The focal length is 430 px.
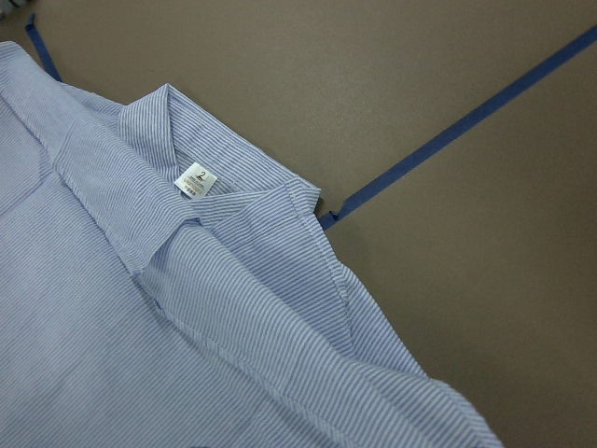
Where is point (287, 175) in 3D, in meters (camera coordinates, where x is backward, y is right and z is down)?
(-0.306, -0.008, -0.033)

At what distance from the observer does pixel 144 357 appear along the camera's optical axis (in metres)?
0.28

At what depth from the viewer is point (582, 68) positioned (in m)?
0.29

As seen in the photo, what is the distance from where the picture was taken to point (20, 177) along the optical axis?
0.36m

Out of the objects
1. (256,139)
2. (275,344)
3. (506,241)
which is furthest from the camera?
(256,139)

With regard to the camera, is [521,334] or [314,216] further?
[314,216]

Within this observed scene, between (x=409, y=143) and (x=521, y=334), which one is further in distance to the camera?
(x=409, y=143)

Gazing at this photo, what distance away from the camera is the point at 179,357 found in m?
0.28

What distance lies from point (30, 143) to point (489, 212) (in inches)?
14.70

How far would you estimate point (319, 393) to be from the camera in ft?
0.77

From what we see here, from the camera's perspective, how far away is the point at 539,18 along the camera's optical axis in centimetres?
31.2

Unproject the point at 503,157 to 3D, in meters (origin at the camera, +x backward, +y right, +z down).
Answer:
(-0.286, 0.135, -0.043)

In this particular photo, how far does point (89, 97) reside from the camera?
373 millimetres

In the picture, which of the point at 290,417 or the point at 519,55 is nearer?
the point at 290,417

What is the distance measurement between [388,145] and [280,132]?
8.2 centimetres

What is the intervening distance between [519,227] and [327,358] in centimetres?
14.5

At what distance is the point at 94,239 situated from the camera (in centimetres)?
32.9

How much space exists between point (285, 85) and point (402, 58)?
3.58 inches

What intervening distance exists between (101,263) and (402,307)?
218 millimetres

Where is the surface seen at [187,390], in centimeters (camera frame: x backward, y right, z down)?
(-27.1, -7.0, 10.6)

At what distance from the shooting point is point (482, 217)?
0.904ft

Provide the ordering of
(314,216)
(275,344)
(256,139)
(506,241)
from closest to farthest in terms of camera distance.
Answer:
(275,344), (506,241), (314,216), (256,139)

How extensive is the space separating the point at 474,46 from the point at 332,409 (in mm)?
268
